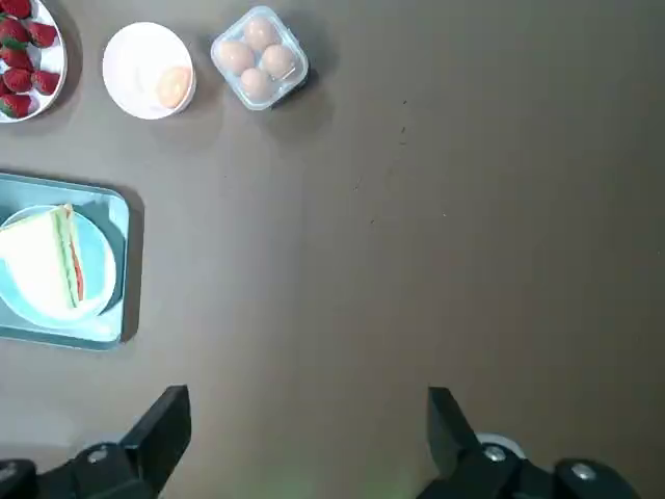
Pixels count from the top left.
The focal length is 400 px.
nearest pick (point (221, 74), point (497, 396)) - Point (221, 74)
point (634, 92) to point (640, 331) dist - 35.0 centimeters
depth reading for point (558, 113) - 55.9 centimeters
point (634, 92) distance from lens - 55.2 centimeters
